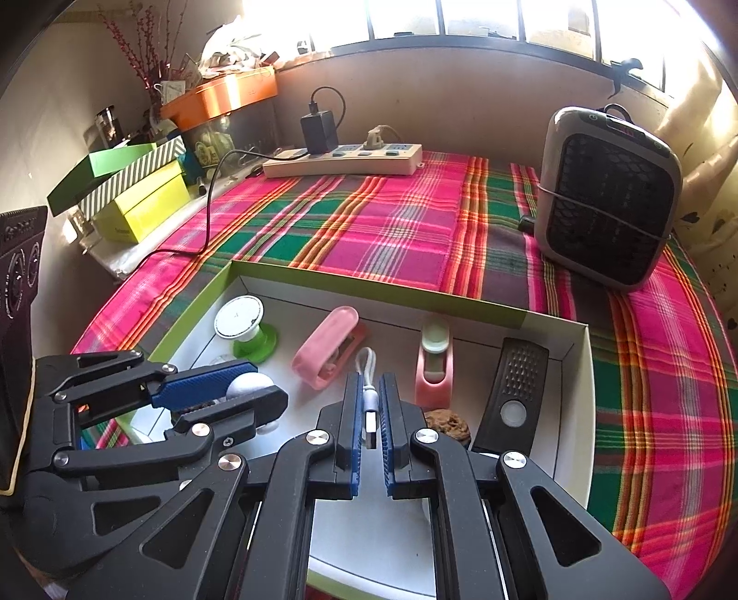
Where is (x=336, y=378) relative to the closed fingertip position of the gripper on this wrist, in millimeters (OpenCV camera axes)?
(-18, 3, 29)

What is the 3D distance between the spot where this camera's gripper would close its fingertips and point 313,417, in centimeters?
3.9

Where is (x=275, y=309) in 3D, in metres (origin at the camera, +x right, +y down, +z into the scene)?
(-0.067, 0.000, 0.202)

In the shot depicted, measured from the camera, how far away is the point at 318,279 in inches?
6.81

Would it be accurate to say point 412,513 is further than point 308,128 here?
No

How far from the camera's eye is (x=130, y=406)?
94mm

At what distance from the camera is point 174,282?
259 millimetres

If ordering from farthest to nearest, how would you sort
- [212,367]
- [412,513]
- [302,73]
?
1. [302,73]
2. [212,367]
3. [412,513]

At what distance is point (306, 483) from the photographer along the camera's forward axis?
0.203ft

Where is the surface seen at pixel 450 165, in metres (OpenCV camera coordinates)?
(0.121, -0.209, 0.361)

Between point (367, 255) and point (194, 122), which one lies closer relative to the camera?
point (367, 255)

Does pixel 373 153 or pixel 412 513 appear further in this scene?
pixel 373 153

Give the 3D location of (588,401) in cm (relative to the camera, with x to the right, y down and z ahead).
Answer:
(10.0, 4.1, 9.5)

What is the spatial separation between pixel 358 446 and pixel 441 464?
0.025 metres

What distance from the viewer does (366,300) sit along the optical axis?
0.169 m

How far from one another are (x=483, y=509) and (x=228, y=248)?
0.311m

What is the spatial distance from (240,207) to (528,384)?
0.394m

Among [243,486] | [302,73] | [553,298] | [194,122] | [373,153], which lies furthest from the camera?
[302,73]

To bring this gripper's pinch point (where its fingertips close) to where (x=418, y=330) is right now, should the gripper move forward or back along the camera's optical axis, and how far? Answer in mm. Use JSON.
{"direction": "forward", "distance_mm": 41}

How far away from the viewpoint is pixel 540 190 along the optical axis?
176mm

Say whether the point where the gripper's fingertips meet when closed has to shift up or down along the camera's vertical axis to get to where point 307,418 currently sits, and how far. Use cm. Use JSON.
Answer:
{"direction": "down", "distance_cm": 2.2}

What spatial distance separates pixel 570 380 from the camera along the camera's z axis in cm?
12.2

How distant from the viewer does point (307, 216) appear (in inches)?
11.64

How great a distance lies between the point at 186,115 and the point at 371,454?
0.649 metres

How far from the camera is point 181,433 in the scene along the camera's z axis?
0.085m

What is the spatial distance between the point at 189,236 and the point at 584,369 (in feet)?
1.401

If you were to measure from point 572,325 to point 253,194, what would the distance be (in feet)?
1.389
